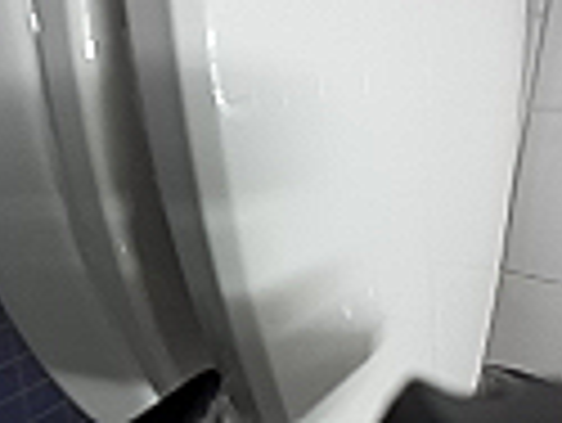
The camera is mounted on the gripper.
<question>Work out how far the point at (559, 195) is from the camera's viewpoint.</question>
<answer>Approx. 377 millimeters.</answer>
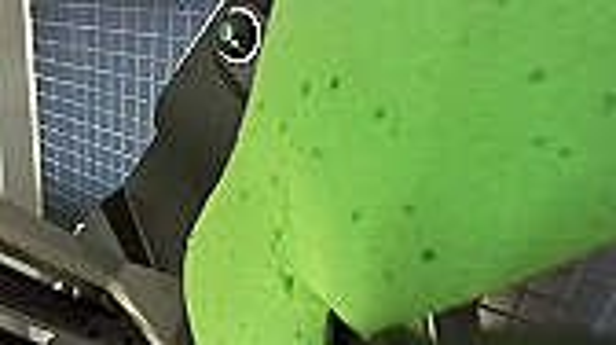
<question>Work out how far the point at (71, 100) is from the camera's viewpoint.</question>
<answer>Approx. 893 millimeters.</answer>
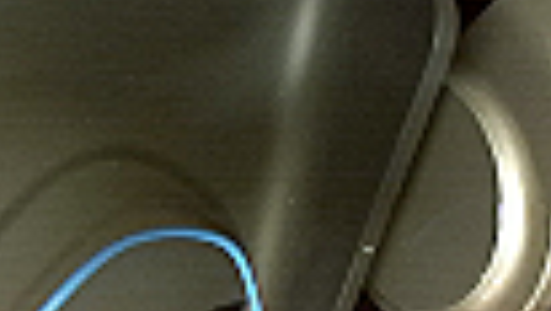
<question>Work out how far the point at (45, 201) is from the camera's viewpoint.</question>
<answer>Approx. 168 millimeters.</answer>
